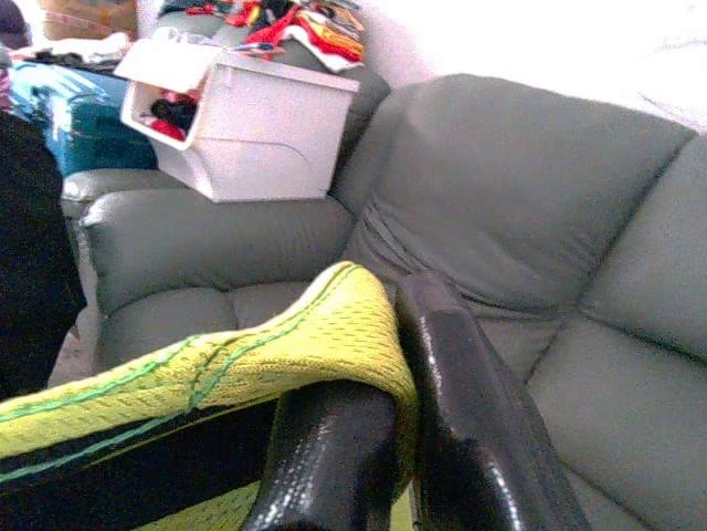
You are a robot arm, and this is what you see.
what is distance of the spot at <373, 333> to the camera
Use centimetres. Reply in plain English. Estimated at 6.8 cm.
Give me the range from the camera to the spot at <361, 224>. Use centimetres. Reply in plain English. The spot at <361, 224> sits about 94.1 cm away.
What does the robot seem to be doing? Holding up a piece of fabric
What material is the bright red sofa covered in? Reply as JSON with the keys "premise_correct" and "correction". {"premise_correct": false, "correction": "The sofa is grey, not bright red, and its covering looks like leather."}
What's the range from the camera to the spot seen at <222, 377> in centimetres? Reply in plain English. 5.9 cm from the camera.
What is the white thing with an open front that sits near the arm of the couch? It is a plastic storage bin with some items inside.
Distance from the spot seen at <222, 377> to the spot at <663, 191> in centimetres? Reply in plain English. Approximately 82.1 cm.
